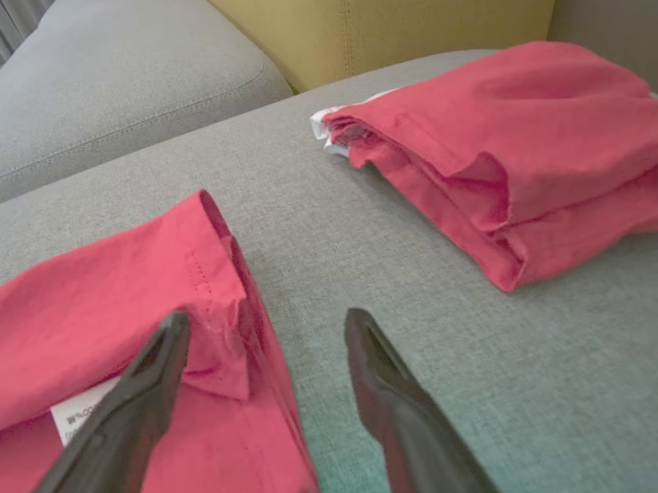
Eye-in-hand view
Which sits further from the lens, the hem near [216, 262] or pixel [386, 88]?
pixel [386, 88]
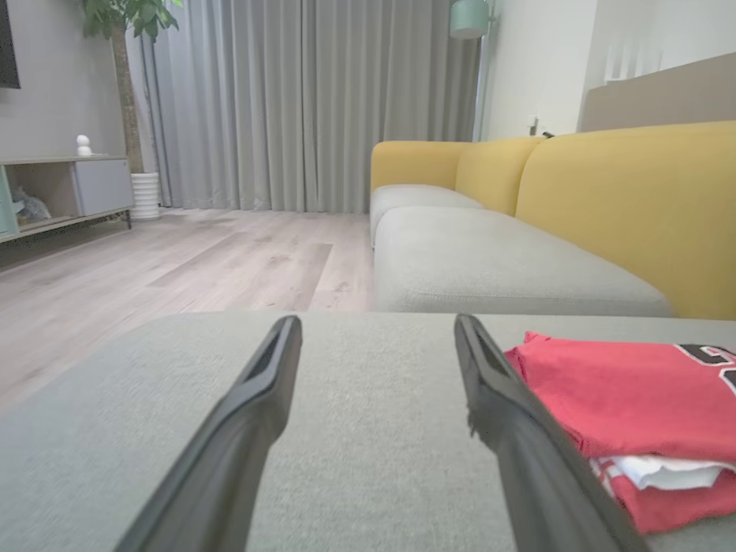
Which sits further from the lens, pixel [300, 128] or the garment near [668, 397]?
pixel [300, 128]
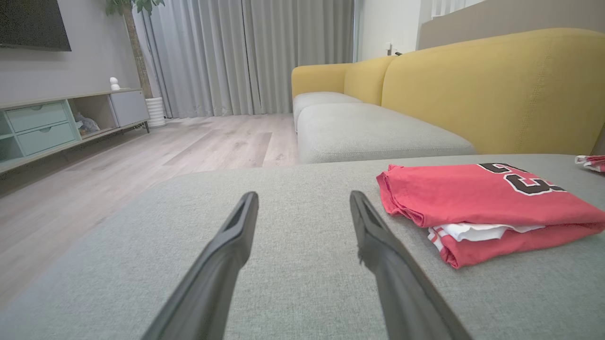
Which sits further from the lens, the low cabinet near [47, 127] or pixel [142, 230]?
the low cabinet near [47, 127]
